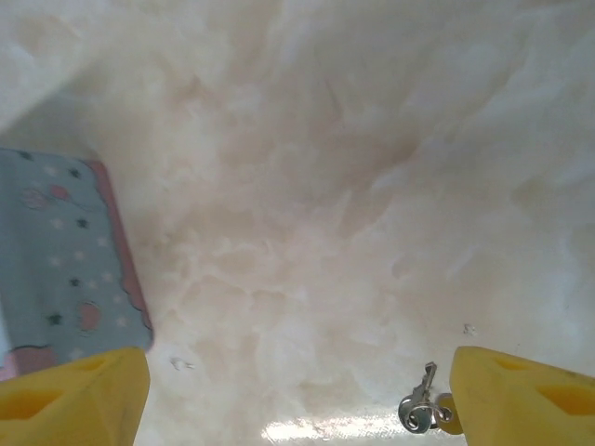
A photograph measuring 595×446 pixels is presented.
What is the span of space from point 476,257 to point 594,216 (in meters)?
0.042

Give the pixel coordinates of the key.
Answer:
[420, 405]

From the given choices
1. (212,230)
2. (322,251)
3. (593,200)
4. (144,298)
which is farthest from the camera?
(144,298)

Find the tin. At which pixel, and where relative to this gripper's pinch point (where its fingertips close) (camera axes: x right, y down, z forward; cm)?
(56,279), offset (-11.6, -1.0, 8.0)

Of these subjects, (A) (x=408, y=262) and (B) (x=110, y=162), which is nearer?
(A) (x=408, y=262)

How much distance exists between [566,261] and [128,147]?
0.225m

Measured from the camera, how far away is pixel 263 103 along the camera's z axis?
0.181 m

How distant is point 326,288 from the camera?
171mm

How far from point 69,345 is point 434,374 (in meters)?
0.164

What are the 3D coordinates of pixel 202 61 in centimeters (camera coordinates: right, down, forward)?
(-5.1, -8.8, 19.4)

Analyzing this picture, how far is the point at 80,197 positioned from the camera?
0.660 feet

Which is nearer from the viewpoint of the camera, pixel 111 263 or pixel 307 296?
pixel 307 296

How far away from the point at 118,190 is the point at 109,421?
0.172 meters

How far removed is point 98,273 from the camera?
195mm

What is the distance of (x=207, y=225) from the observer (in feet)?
0.644

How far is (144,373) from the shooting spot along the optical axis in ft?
0.310

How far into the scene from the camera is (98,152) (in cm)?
22.8

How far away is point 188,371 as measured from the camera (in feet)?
0.672

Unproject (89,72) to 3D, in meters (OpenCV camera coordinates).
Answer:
(-0.131, -0.098, 0.228)
